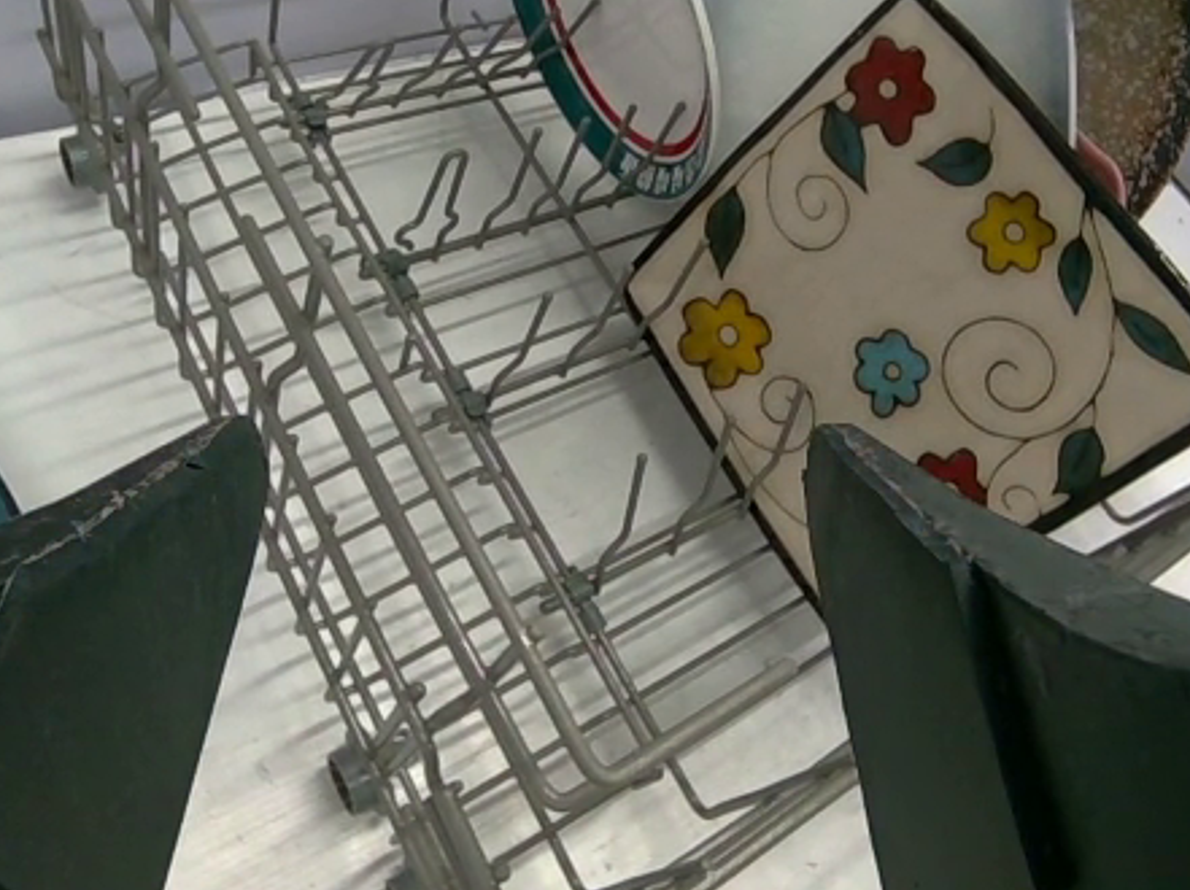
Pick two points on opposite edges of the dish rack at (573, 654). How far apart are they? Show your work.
Physical size: about 25.8 cm
Opposite edges: (180, 372), (618, 188)
Apparent size = sqrt((618 - 180)^2 + (372 - 188)^2) = 475 px
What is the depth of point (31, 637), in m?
0.09
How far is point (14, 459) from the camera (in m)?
0.47
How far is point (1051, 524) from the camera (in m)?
0.42
